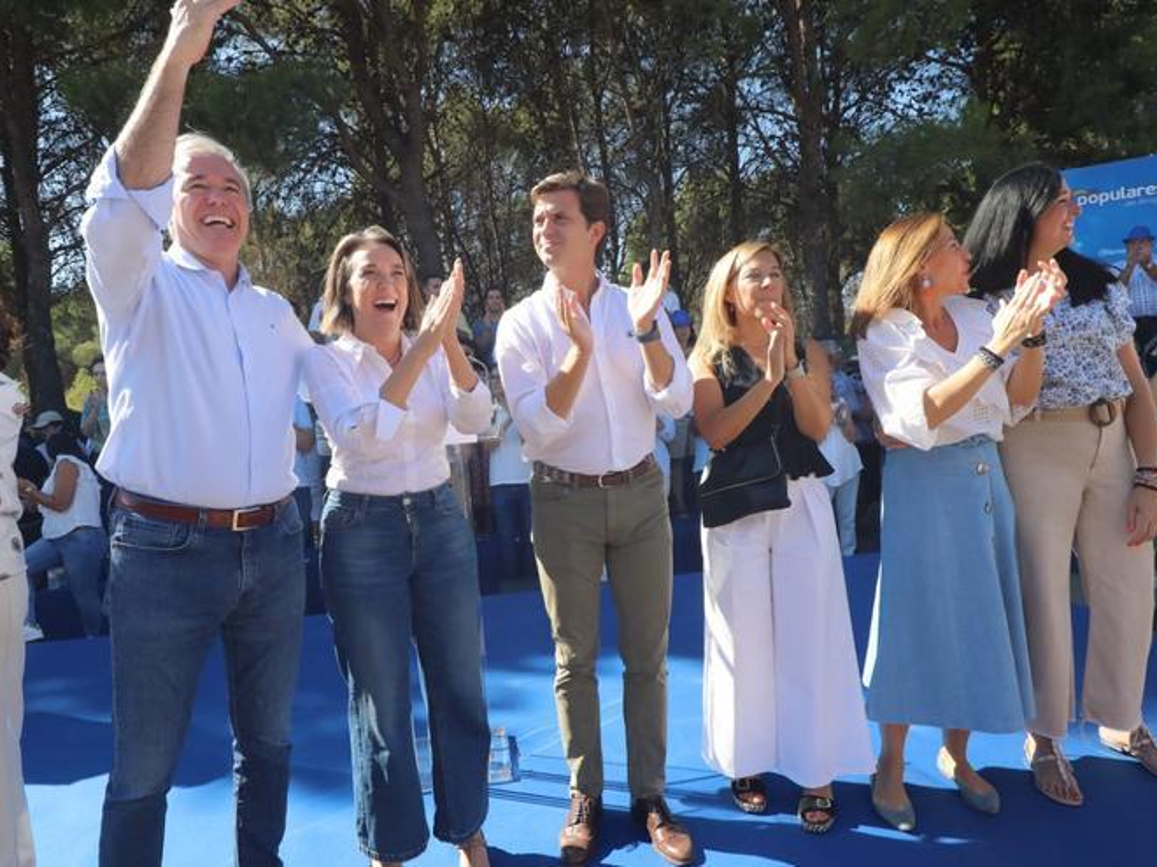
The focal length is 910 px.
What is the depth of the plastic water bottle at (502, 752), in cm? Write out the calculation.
Opposite edges: (501, 726), (501, 785)
True size ≈ 20.0 cm
Size in pixels = 785 − 726 = 59 px
Depth = focal length × true size ÷ size in pixels = 910 × 20.0 ÷ 59 = 308.5 cm
